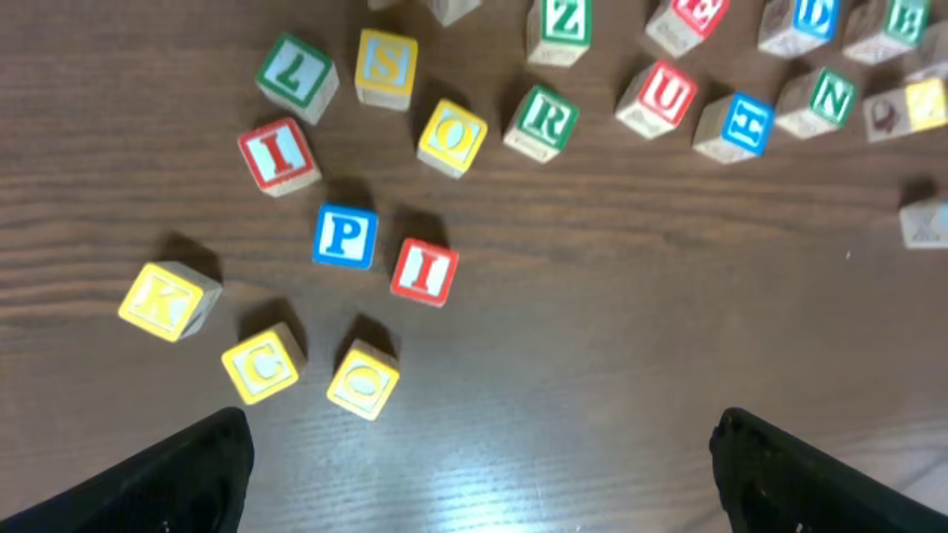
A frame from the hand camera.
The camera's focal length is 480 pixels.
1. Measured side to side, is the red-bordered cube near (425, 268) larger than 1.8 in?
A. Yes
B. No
B
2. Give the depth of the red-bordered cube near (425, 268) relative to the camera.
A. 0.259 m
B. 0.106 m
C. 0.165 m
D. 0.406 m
A
